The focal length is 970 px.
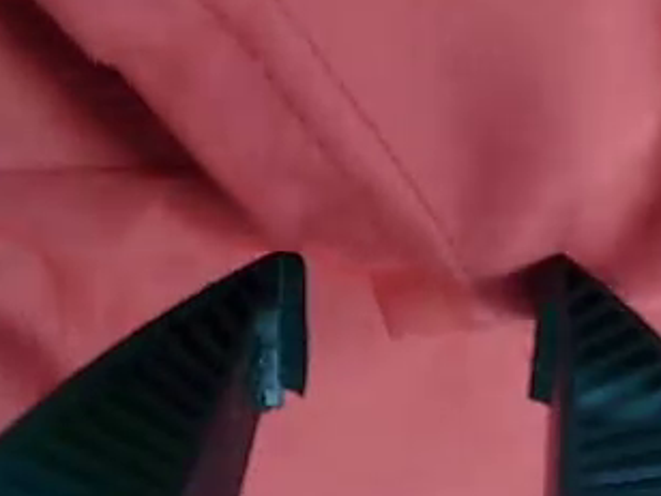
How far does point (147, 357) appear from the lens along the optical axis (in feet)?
0.37

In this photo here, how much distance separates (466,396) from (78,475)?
0.241 ft

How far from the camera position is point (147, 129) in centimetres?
13.7

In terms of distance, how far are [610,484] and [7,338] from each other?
0.09 m

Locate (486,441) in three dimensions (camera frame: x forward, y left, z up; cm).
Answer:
(15.7, -2.5, -3.0)

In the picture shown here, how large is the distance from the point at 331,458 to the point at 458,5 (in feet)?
0.24

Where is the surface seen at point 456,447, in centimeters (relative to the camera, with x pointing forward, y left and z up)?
(15.7, -2.0, -3.1)

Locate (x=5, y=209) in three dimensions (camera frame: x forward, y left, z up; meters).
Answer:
(0.137, 0.045, 0.006)

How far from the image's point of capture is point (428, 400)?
0.15m

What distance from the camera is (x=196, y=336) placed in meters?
0.12

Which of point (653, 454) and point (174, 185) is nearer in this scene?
point (653, 454)

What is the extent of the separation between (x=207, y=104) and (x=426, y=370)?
54 mm

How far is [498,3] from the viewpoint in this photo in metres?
0.12

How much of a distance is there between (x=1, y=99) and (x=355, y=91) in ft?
0.16

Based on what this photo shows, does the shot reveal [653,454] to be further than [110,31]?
No

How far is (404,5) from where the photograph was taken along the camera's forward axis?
0.12 metres

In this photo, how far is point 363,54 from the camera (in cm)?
12.6

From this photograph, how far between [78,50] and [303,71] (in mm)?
32

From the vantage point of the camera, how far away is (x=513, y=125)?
0.13 m

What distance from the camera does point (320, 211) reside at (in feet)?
0.45

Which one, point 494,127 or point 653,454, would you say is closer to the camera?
point 653,454
